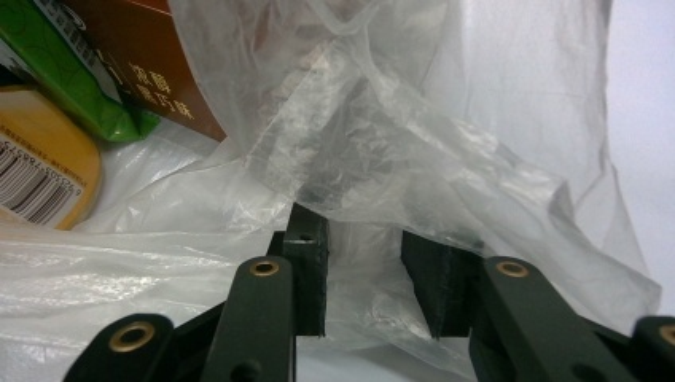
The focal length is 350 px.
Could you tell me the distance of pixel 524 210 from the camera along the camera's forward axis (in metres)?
0.07

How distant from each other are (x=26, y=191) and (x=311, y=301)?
8.7 centimetres

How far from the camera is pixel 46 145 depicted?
102 millimetres

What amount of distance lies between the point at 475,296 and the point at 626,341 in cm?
2.5

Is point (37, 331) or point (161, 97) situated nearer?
point (37, 331)

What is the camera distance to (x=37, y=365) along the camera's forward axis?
8.2 cm

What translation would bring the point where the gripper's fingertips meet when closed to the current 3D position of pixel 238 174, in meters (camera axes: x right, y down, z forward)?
(-0.039, -0.012, -0.007)

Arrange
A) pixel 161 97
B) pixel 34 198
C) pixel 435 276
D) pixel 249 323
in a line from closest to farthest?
pixel 249 323
pixel 435 276
pixel 34 198
pixel 161 97

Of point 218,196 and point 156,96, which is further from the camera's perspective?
point 156,96

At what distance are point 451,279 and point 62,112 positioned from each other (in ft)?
0.43

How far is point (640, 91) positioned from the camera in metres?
0.15

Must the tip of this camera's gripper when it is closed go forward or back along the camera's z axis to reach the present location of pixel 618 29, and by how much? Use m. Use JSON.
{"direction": "forward", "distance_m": 0.058}

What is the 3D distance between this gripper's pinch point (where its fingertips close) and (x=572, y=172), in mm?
85

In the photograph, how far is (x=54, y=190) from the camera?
10.4 centimetres

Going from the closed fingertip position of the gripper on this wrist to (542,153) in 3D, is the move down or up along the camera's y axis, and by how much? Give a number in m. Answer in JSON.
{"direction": "up", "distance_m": 0.021}

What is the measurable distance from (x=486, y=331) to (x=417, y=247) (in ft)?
0.08

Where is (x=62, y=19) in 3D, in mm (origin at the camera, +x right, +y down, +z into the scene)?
(-85, -53, 106)

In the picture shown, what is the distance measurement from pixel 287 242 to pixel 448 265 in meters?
0.04

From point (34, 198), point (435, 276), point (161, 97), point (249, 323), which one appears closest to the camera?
point (249, 323)

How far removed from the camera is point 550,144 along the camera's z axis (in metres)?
0.14

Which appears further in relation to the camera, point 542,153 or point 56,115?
point 542,153

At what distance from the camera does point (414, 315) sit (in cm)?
8.5

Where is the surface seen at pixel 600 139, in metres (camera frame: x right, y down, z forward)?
(0.104, -0.020, 0.135)

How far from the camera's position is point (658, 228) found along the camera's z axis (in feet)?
0.39

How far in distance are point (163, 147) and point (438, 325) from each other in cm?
12.0

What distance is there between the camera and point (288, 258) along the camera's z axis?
0.07 m

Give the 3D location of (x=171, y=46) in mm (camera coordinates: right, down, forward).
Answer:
(-50, -43, 103)
